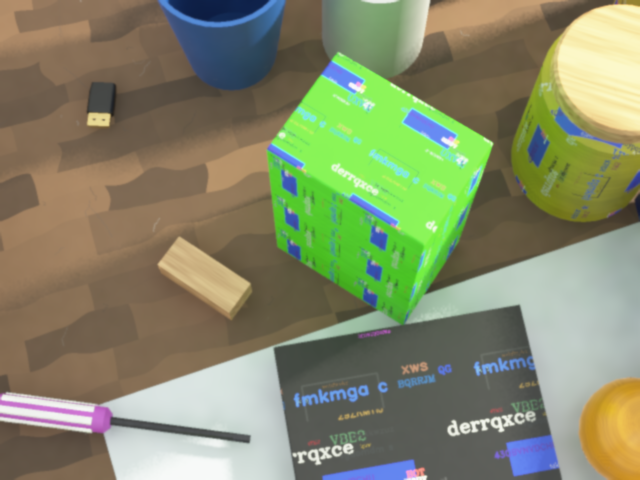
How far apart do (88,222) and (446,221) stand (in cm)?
25.6

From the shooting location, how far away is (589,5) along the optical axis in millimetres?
788

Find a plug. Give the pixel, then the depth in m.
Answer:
(101, 104), 0.756 m

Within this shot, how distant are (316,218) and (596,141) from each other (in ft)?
0.517

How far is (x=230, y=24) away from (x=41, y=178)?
17.5 centimetres

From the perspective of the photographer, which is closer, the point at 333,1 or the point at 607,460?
the point at 607,460

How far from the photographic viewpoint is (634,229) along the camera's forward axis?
0.735m

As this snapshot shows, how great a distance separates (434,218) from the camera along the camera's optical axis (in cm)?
57.1

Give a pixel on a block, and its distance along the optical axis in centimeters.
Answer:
[205, 278], 70.7 centimeters

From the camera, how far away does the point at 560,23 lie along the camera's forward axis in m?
0.783

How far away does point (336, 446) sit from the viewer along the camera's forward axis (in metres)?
0.668

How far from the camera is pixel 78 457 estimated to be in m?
0.690

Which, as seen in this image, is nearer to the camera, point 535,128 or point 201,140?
point 535,128

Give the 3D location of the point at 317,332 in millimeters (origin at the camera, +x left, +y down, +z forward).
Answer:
(2, 57, 713)

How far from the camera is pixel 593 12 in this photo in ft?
2.082

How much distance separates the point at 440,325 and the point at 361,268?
0.066 m

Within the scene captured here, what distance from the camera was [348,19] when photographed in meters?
0.704

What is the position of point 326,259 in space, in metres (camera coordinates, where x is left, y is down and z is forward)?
(-0.004, 0.012, 0.689)
